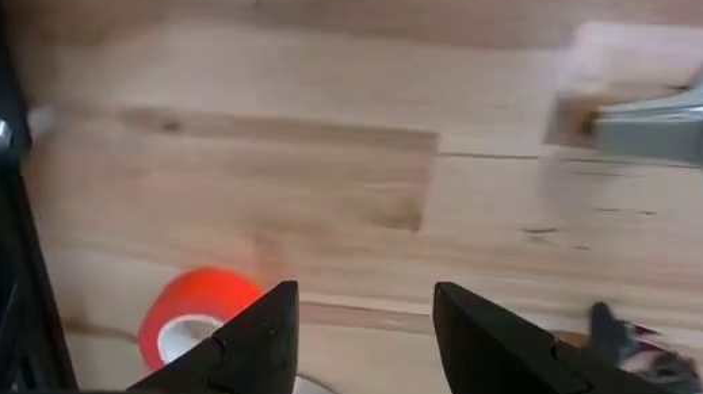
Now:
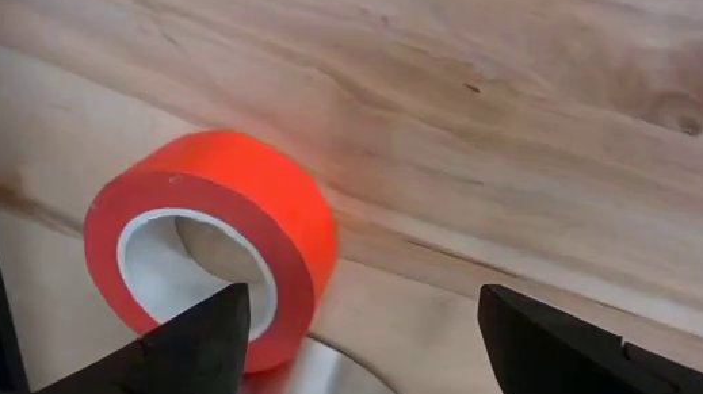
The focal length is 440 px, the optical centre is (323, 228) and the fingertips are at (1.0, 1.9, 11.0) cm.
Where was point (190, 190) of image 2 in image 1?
[192, 304]
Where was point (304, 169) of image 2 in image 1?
[245, 278]
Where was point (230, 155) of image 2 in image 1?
[209, 280]
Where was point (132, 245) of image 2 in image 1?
[161, 341]
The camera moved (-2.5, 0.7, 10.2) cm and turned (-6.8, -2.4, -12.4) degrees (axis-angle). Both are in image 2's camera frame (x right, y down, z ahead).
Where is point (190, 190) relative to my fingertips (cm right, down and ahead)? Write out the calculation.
Same point in image 1: (192, 304)
Lens distortion: small
Without the rotation = (192, 304) rotated by (6.8, 2.4, 12.4) degrees = (205, 224)
Parallax in y = 224 − 190 = 34 px
Pixels from centre = 224 − 228 = -4 px
Depth = (focal length × move down − pixels from centre × move ahead) / parallax = (440 × 0.7 − (-4) × 10.2) / 34 = (308 − (-40.8)) / 34 = 348.8 / 34 = 10.3 cm
Right of the camera = (x − centre x) × depth / focal length = (190 − 323) × 10.3 / 440 = -3.1 cm
Down from the camera = (y − centre y) × depth / focal length = (190 − 228) × 10.3 / 440 = -0.9 cm
Offset = (right, down, depth) − fingertips = (-3.1, -0.9, 10.3) − (1.0, 1.9, 11.0) = (-4.1, -2.8, -0.7) cm
Between the fingers? no
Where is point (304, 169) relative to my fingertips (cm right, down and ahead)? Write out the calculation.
Same point in image 1: (245, 278)
Lens distortion: small
Without the rotation = (245, 278) rotated by (6.8, 2.4, 12.4) degrees = (261, 210)
Parallax in x = 261 − 304 = -43 px
Pixels from centre = 261 − 323 = -62 px
Depth = (focal length × move right − pixels from centre × move ahead) / parallax = (440 × (-2.5) − (-62) × 10.2) / (-43) = (-1100 − (-632.4)) / (-43) = -467.6 / (-43) = 10.9 cm
Right of the camera = (x − centre x) × depth / focal length = (304 − 323) × 10.9 / 440 = -0.5 cm
Down from the camera = (y − centre y) × depth / focal length = (169 − 228) × 10.9 / 440 = -1.5 cm
Offset = (right, down, depth) − fingertips = (-0.5, -1.5, 10.9) − (1.0, 1.9, 11.0) = (-1.5, -3.4, -0.1) cm
Between the fingers? no
